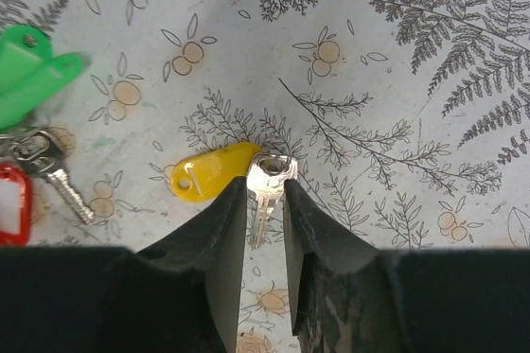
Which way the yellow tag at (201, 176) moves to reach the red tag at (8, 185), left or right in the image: left.
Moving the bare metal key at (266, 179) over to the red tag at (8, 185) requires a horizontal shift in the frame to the left.
